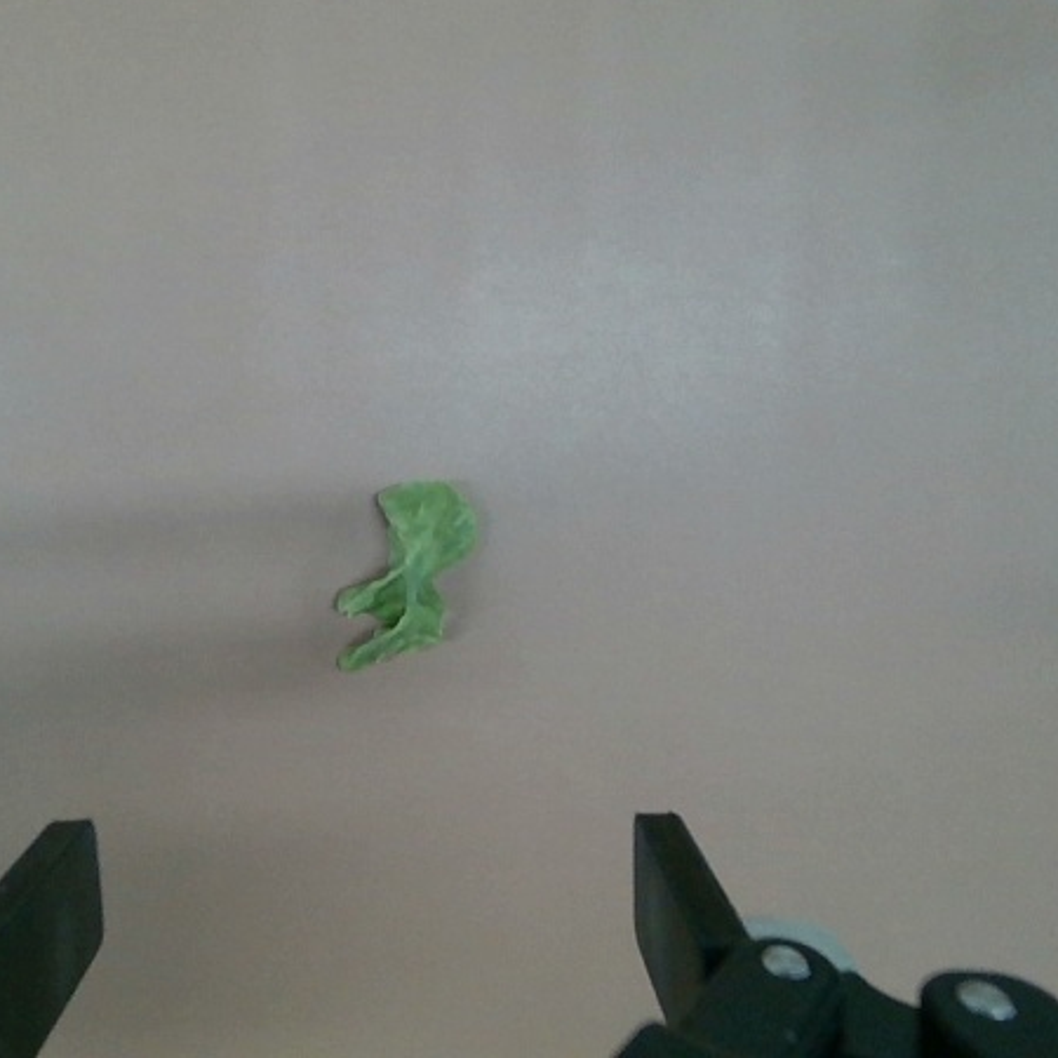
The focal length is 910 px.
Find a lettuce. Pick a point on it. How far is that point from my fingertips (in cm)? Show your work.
Where the fingertips would meet: pixel (368, 828), depth: about 16.4 cm
Lettuce: pixel (412, 577), depth: about 56.4 cm
Forward = object depth - fingertip depth = 56.4 - 16.4 = 40.0 cm
Right of the fingertips: about 0.1 cm
Down from the fingertips: about -1.0 cm
Distance = sqrt(forward^2 + right^2 + down^2) = sqrt(40.0^2 + 0.1^2 + (-1.0)^2) = 40.0 cm
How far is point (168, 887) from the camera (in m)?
0.601
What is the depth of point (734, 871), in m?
0.597
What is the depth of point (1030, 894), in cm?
59.7
